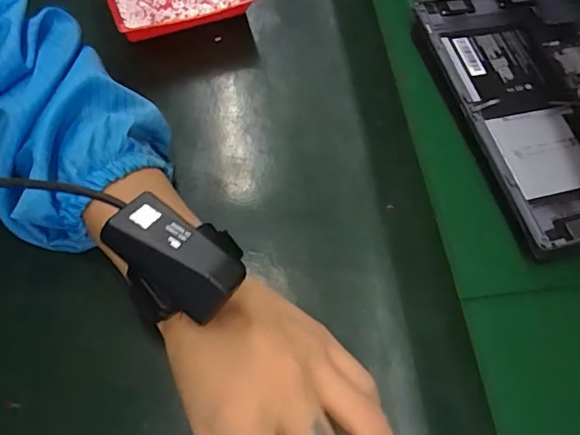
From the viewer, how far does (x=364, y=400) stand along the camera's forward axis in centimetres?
23.9

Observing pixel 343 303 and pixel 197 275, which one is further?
pixel 343 303

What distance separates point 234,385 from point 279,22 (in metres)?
0.318

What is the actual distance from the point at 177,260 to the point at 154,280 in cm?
2.2

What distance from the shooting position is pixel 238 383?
225 millimetres

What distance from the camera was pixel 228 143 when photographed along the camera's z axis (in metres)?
0.364

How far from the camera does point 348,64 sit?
0.393 metres

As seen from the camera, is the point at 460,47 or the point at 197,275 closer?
the point at 197,275

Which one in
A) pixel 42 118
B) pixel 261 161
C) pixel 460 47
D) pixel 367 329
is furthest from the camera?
pixel 460 47

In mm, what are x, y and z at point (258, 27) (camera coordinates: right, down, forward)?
(-29, -176, 412)

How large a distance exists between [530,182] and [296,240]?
0.186m

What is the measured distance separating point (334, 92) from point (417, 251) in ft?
0.492

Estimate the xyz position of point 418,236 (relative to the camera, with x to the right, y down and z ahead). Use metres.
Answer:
(0.093, 0.013, 0.331)

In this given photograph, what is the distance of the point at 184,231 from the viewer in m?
0.234

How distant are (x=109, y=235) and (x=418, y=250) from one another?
0.669 feet

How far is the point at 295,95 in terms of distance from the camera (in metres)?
0.380

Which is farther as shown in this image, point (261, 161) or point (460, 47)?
point (460, 47)

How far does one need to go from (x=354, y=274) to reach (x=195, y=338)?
12.5cm

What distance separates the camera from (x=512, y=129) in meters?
0.365

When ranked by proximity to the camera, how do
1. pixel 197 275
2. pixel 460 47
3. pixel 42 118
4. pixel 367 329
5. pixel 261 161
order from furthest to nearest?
pixel 460 47
pixel 261 161
pixel 367 329
pixel 42 118
pixel 197 275

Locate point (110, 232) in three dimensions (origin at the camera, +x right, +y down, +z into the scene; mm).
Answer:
(-88, 7, 234)

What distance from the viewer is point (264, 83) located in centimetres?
38.1

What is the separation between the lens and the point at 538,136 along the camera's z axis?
36.5 cm
